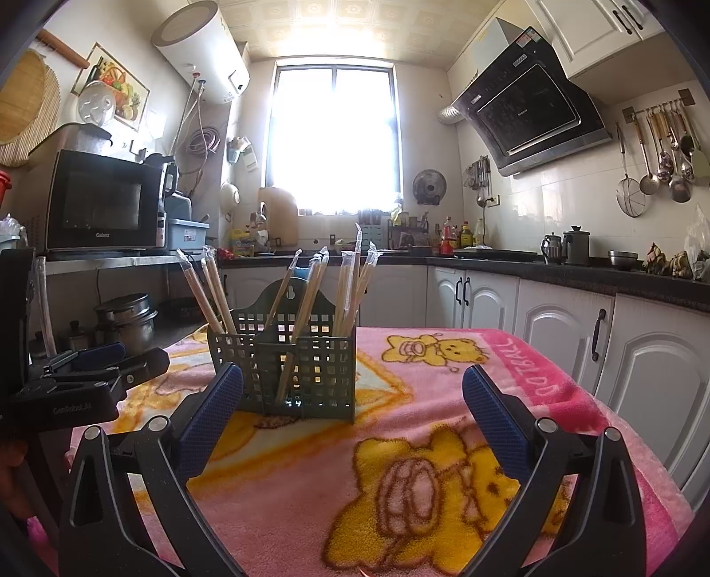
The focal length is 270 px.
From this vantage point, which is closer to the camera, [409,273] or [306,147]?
[409,273]

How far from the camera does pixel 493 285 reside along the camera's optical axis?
944 millimetres

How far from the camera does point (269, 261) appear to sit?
150.1 cm

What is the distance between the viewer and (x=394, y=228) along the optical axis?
6.682 ft

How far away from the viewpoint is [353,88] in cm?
205.3

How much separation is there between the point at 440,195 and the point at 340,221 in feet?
2.810

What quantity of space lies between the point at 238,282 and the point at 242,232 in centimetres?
59.6

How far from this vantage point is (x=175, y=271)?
145.9cm

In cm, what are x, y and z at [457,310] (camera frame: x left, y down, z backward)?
(-51.1, 8.9, -125.4)

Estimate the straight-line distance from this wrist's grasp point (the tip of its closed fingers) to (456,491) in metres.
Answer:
0.167

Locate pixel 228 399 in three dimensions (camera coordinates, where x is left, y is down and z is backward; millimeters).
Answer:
(50, 43, -95)

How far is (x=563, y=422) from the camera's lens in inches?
8.69

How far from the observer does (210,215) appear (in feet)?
5.432

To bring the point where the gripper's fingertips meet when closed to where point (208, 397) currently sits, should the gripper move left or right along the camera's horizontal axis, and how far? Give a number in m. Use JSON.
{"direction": "left", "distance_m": 0.053}

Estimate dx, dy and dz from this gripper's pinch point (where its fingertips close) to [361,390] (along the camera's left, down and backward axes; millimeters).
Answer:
(-12, 105, -242)

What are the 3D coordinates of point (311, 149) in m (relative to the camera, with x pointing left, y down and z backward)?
(0.347, -1.202, -2.063)

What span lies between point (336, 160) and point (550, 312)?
198.8cm

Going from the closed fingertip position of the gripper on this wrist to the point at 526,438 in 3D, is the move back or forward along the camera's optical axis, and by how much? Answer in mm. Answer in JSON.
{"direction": "back", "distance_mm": 69}

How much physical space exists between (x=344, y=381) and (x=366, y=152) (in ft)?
7.317

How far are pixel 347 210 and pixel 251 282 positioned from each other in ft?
3.223

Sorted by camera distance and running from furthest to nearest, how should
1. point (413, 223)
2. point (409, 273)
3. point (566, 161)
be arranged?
point (413, 223) → point (409, 273) → point (566, 161)

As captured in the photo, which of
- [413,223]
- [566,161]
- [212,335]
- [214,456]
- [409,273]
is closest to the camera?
[214,456]

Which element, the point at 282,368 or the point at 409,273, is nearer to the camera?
the point at 282,368

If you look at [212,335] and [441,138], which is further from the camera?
[441,138]

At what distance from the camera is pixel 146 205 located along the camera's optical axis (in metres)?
0.622

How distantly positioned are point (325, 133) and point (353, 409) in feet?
7.643

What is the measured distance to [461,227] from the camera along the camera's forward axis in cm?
198.2
